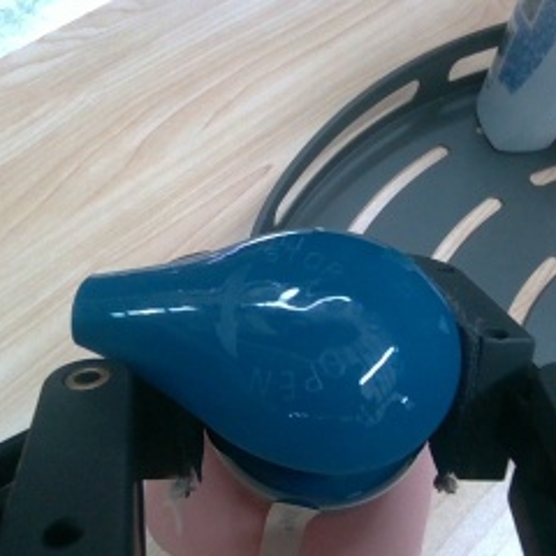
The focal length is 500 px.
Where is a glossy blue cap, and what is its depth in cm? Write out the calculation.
Location: (279, 348)
Edge pixels: (185, 258), (428, 439)
Apparent size = √((428 - 185)² + (439 - 258)²) = 303 px
Real size ≈ 4.8 cm
Distance from the camera = focal length · real size / apparent size = 500 · 4.8 / 303 = 7.9 cm
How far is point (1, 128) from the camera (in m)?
0.294
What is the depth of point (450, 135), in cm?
26.6
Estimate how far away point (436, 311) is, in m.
0.078
